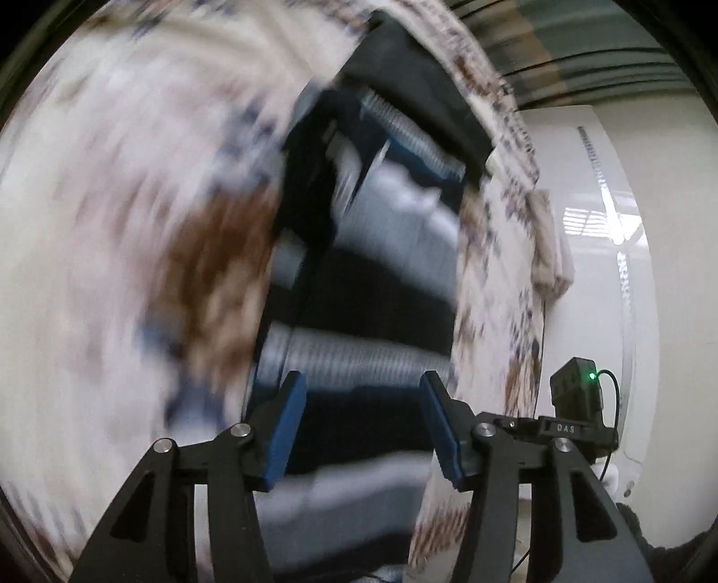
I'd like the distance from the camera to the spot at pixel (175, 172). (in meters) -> Looks like 0.128m.
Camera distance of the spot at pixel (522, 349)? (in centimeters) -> Maybe 52.2cm.
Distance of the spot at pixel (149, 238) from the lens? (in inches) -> Maybe 4.7in.
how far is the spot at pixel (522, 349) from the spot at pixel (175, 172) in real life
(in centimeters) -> Roughly 64.1cm.
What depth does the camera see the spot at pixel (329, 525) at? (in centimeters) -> It's roughly 16.7cm from the lens.
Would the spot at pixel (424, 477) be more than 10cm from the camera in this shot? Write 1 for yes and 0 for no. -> 1
